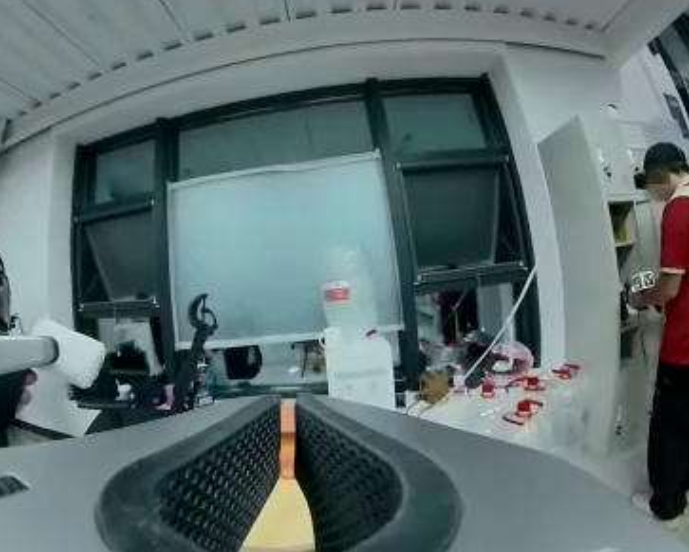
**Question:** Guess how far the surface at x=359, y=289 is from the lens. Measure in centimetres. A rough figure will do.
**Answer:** 134cm.

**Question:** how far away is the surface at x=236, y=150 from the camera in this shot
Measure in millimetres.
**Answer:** About 1951mm from the camera.

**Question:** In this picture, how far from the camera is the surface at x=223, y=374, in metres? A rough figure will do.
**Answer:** The depth is 2.00m.

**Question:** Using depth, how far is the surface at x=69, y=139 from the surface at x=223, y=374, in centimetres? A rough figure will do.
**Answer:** ~241cm

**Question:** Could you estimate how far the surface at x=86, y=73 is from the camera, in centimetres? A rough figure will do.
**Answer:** 128cm, roughly.

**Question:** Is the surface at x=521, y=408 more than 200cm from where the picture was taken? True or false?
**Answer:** False

